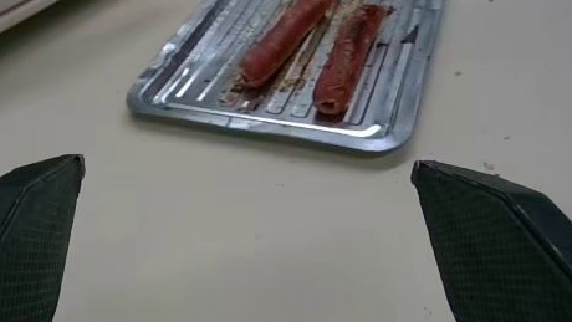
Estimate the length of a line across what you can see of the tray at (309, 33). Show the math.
Physical size: about 14.5 cm
Endpoints: (191, 14), (432, 54)
Size in pixels = sqrt((432 - 191)^2 + (54 - 14)^2) = 244 px
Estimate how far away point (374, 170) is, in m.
0.20
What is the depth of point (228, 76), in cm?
26.1
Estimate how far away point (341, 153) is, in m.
0.21
